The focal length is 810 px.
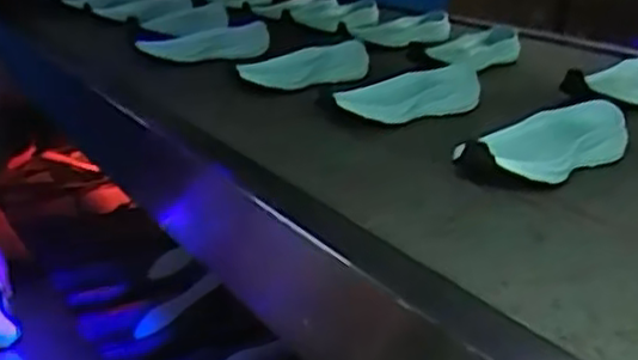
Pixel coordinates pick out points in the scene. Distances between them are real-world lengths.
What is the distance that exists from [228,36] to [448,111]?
39.3cm

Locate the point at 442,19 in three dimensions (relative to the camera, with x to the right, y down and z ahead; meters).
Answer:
(0.191, -0.248, 1.271)

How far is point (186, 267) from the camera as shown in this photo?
4.682 ft

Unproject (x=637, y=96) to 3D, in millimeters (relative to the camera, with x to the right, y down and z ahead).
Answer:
(352, -92, 913)

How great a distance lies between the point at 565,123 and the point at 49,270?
1111 mm

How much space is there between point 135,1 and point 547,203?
42.63 inches

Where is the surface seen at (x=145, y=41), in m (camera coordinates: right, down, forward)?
(-0.234, -0.187, 1.085)

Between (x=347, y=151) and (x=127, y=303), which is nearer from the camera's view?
(x=347, y=151)

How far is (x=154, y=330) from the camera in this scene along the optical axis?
123.3cm

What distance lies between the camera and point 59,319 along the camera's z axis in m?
1.311

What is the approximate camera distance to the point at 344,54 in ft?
3.214

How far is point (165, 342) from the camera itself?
3.965 ft

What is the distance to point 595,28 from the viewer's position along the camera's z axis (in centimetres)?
148.3

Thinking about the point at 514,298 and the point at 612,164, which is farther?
the point at 612,164

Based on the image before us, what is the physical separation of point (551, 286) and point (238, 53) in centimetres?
71.9

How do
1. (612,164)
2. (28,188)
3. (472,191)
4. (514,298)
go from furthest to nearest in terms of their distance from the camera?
(28,188) > (612,164) > (472,191) > (514,298)

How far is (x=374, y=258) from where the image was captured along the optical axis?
0.498 meters

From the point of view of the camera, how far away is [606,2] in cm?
144.9

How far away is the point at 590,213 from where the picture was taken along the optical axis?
597mm

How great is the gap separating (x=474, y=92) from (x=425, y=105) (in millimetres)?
64

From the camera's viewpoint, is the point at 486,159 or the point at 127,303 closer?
the point at 486,159

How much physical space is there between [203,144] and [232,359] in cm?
54.0

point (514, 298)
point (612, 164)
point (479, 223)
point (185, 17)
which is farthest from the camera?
point (185, 17)
